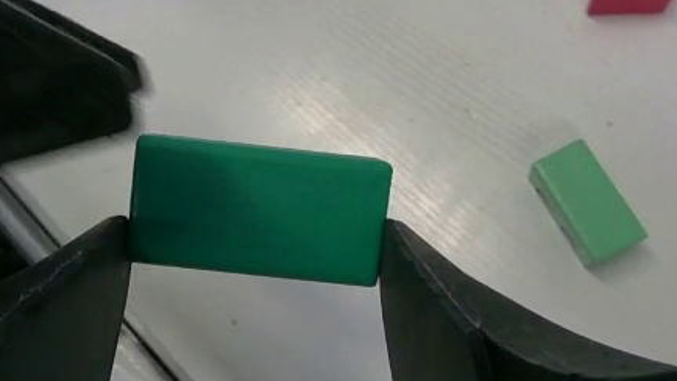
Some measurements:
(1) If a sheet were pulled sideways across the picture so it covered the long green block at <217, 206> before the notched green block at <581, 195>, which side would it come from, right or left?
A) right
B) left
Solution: B
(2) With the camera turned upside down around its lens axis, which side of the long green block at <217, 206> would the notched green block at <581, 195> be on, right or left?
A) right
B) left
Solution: B
